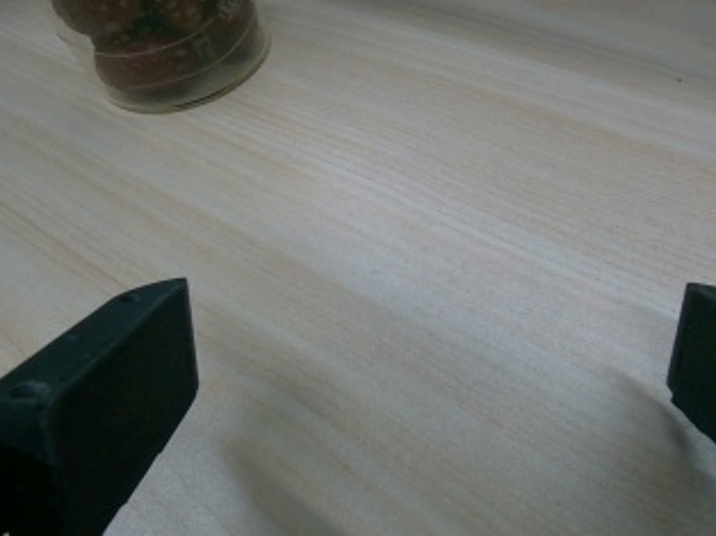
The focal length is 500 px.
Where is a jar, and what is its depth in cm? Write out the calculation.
Position in the image: (172, 44)
Endpoints: (74, 50), (267, 50)
Span in pixels = 267 - 74 = 193 px
Real span ~ 6.0 cm
Depth = focal length * real span / span in pixels = 500 * 6.0 / 193 = 15.5 cm
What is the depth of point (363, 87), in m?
0.164
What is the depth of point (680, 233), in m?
0.121
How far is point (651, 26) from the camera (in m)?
0.167
